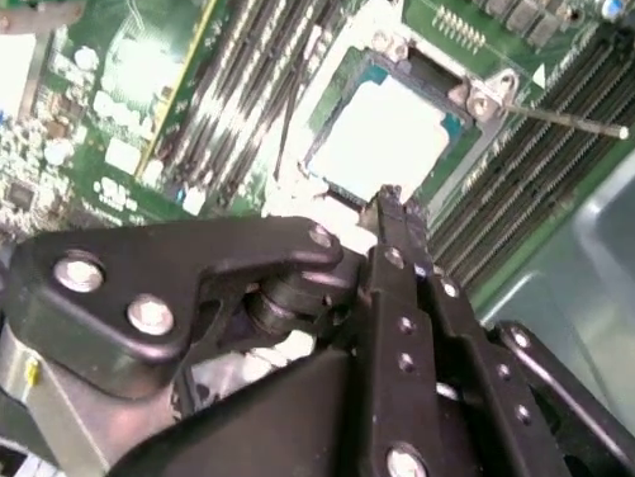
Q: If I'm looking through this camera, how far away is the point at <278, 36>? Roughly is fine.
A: 198mm
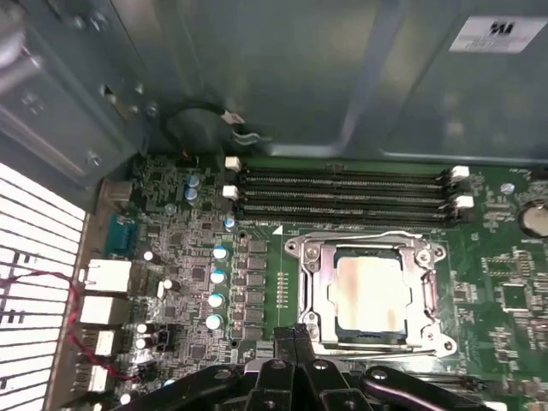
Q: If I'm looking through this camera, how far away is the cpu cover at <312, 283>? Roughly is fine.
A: 206mm
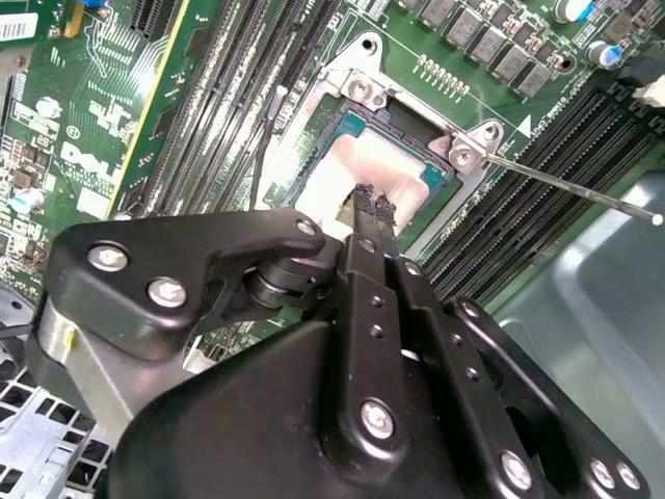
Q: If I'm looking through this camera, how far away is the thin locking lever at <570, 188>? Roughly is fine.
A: 115mm
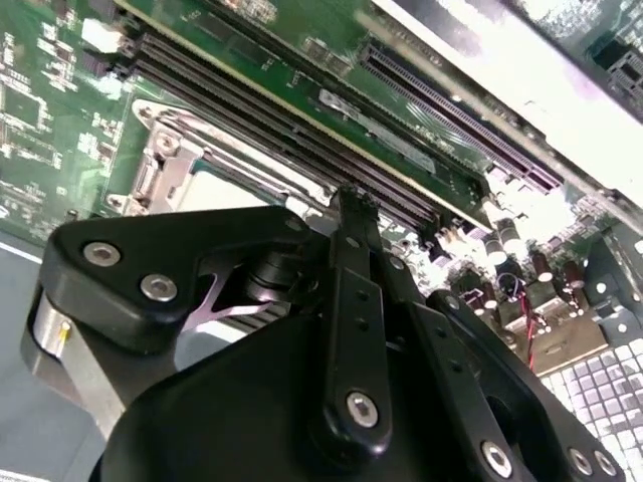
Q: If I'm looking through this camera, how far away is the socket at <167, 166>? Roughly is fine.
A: 166mm
